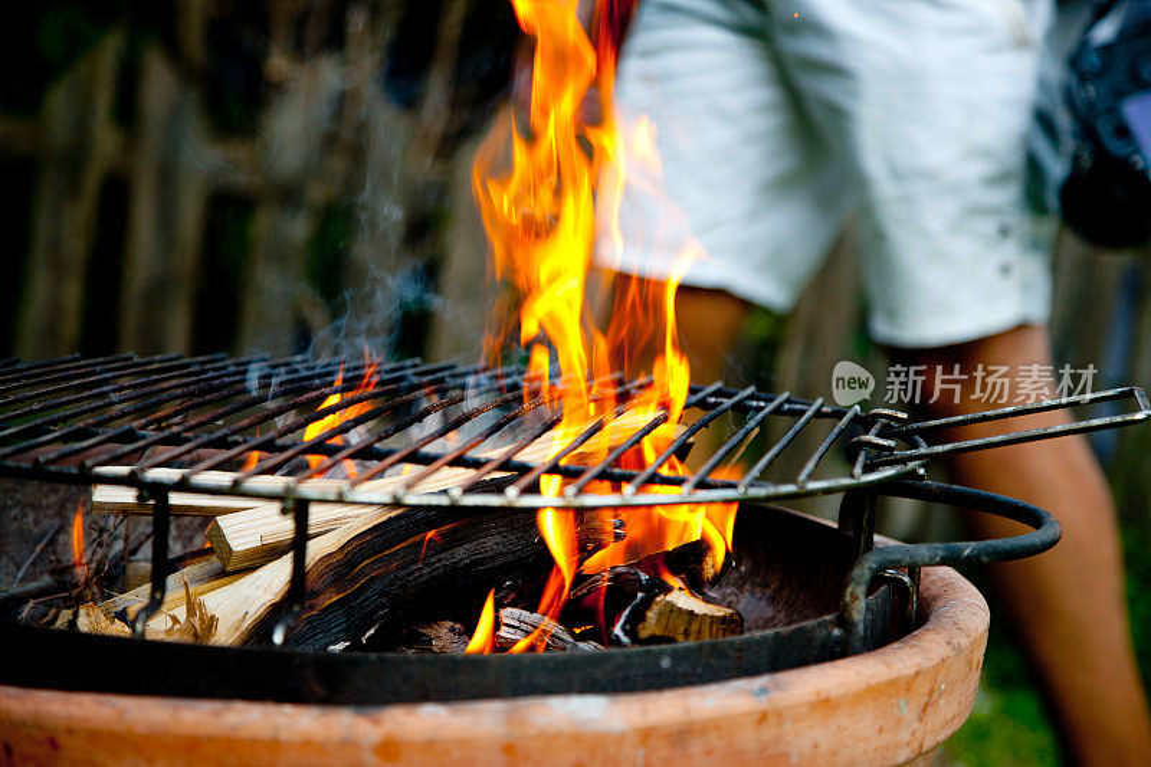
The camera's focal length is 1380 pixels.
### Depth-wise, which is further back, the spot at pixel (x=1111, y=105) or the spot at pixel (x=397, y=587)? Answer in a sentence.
The spot at pixel (x=1111, y=105) sits farther back.

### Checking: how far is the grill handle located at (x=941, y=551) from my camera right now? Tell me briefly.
Depth: 65.0 cm.

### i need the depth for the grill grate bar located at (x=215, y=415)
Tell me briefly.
Approximately 72.2 cm.

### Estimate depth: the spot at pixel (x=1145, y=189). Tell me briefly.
Roughly 89.7 cm.

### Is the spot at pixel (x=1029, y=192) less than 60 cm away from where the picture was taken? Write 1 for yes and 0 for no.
0

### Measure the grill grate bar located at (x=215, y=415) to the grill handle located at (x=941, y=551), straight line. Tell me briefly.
About 37.4 cm, straight-line.

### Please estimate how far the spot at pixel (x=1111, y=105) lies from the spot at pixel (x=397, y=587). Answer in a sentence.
They're about 54.8 cm apart.

